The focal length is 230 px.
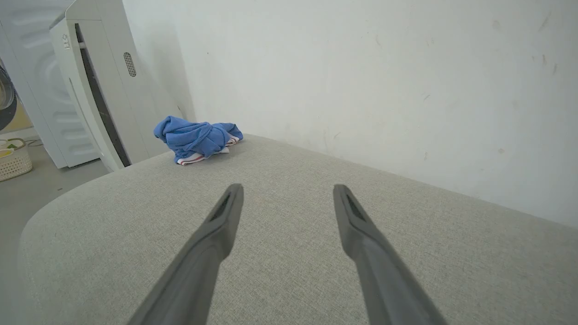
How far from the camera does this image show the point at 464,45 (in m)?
0.393

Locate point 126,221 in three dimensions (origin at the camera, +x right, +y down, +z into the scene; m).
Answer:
(-0.228, 0.083, 0.314)

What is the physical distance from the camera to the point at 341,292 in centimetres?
20.4

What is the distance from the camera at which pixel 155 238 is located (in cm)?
27.8

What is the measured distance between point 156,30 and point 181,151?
0.902 metres

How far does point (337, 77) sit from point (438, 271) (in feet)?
1.565

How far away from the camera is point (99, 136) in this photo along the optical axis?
2.895 ft

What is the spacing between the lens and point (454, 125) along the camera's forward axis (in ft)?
1.476

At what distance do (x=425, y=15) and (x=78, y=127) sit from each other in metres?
1.784

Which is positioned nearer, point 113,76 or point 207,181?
point 207,181

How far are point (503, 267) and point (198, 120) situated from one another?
1.133m

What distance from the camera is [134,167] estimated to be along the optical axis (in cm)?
48.2

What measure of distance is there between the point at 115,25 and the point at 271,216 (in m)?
0.920

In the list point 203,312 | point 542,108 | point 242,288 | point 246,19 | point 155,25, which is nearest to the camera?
point 203,312

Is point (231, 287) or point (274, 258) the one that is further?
point (274, 258)

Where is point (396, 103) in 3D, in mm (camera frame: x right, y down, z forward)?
(241, -132, 506)

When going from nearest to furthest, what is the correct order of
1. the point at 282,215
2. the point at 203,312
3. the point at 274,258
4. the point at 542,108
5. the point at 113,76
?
the point at 203,312 < the point at 274,258 < the point at 282,215 < the point at 542,108 < the point at 113,76

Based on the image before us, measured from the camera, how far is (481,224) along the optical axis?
28.3 cm

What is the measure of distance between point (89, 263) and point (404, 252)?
364mm

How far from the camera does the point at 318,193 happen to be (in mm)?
345

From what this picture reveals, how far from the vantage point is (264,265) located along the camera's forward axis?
0.761 feet

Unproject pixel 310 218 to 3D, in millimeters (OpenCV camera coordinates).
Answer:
(28, 73, 291)

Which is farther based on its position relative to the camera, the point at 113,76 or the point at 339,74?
the point at 113,76
